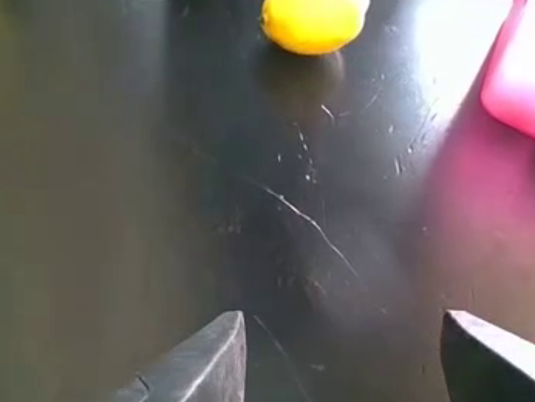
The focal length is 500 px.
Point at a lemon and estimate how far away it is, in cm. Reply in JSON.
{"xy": [316, 5], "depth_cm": 28.8}
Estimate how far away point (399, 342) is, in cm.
22.8
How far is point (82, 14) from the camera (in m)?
0.295
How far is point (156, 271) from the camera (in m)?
0.217
